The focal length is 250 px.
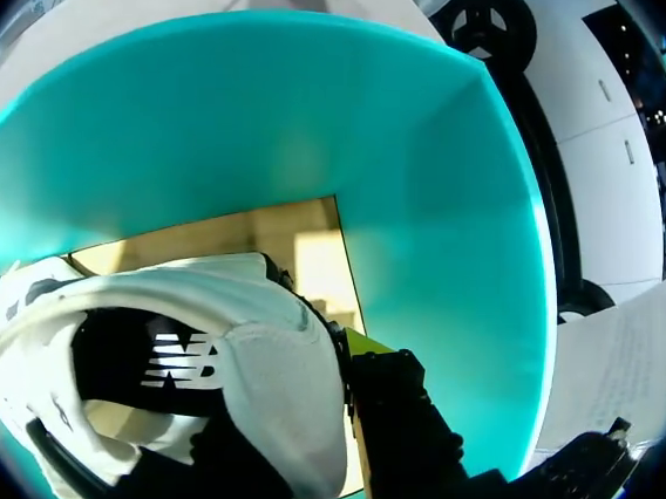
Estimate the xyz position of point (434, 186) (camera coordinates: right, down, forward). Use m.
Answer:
(0.039, -0.024, 0.088)

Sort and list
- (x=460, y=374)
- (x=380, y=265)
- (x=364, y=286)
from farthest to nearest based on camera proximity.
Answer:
1. (x=364, y=286)
2. (x=380, y=265)
3. (x=460, y=374)

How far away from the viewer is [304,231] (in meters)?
0.167

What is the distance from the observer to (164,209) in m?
0.106

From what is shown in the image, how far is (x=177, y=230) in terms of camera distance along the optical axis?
0.455 feet

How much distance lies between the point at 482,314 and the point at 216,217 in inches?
6.11

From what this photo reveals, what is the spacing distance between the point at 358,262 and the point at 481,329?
0.097m

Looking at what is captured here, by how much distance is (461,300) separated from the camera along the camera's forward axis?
87mm

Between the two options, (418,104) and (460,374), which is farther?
(460,374)

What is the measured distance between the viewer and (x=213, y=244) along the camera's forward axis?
147 millimetres

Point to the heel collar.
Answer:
(205,347)

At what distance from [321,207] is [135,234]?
13.3cm

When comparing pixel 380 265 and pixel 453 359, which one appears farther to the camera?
pixel 380 265

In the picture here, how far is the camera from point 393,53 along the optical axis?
0.043 meters

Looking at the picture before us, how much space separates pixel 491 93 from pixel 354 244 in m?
0.123

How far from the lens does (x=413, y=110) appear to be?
0.240ft

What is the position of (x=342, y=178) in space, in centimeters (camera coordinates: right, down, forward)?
(0.6, -4.1, 14.1)

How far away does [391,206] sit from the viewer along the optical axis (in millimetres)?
118
